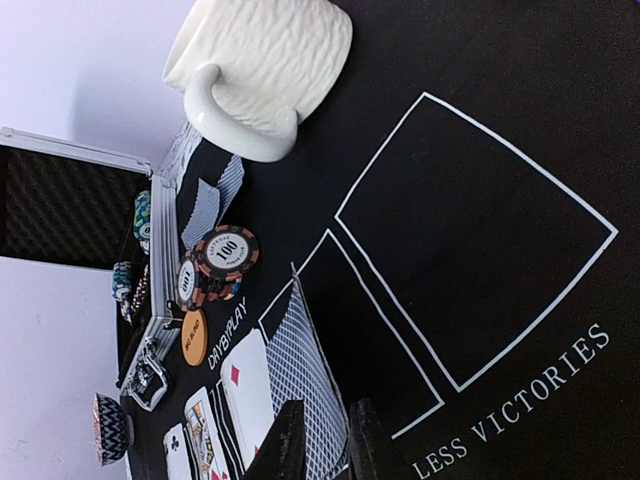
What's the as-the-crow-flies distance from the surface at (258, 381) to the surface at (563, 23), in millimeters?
219
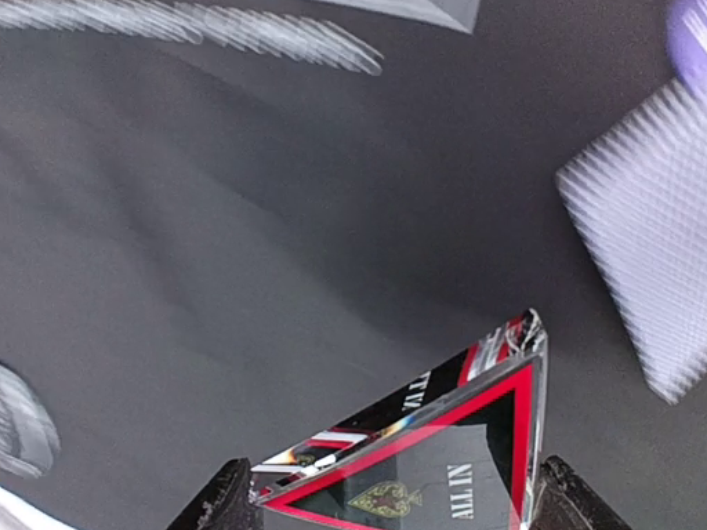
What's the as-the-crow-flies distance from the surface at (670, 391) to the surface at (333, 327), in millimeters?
126
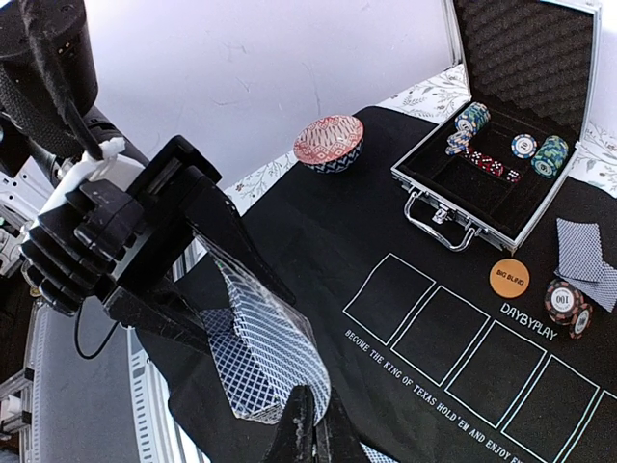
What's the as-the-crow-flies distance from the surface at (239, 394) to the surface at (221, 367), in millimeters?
21
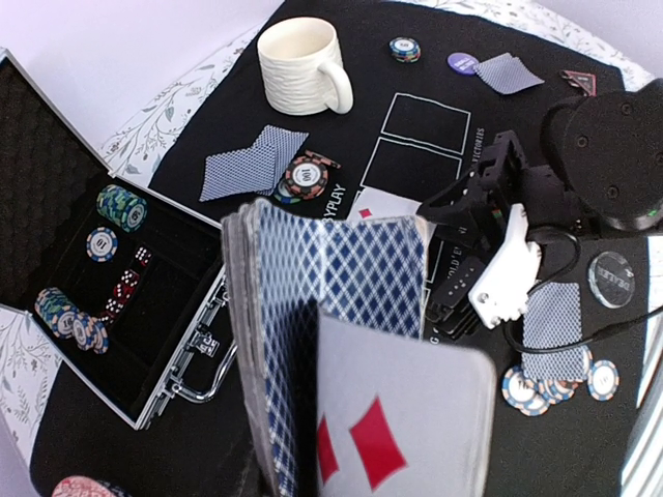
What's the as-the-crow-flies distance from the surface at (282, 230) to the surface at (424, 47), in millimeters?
491
